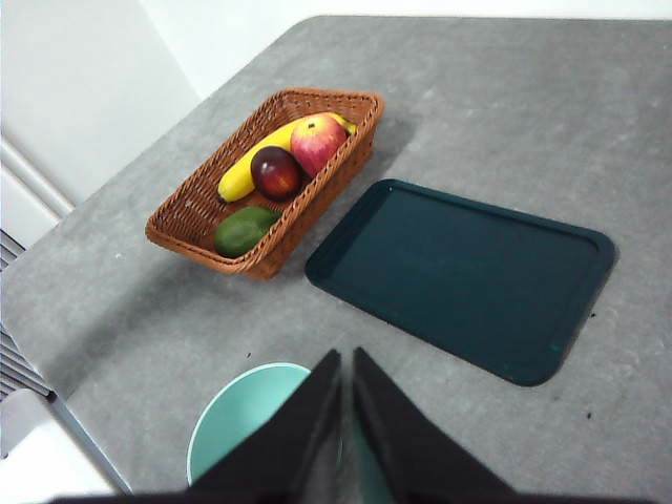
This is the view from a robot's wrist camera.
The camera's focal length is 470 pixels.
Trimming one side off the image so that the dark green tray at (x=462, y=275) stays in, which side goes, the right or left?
left
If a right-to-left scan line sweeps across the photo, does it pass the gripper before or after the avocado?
before
